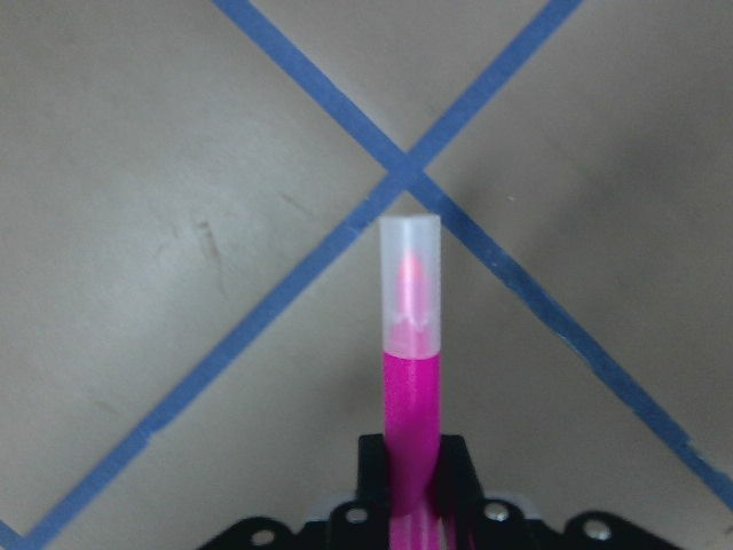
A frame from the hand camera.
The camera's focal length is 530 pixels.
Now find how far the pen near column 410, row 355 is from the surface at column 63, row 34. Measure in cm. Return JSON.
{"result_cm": 18.7}
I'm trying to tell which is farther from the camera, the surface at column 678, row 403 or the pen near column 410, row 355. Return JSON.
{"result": "surface at column 678, row 403"}
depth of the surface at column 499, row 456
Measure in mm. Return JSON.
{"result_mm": 234}
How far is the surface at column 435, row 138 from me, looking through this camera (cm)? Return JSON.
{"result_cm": 21.4}
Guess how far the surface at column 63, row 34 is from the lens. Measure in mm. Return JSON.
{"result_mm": 207}
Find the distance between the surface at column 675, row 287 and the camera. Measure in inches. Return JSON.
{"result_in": 8.8}
